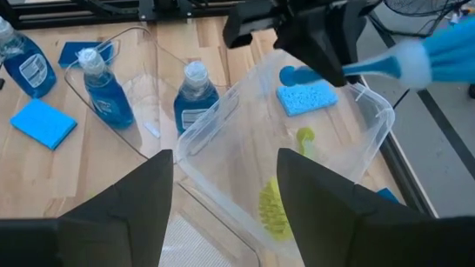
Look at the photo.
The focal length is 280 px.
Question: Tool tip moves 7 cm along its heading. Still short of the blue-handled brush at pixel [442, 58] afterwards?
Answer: Yes

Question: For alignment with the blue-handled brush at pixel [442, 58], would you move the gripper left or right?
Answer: right

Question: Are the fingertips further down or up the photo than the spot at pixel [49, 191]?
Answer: Up

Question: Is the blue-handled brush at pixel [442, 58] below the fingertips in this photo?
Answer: No

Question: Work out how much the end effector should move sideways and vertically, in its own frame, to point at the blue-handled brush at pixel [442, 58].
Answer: 15.3 cm to the right / 2.3 cm up

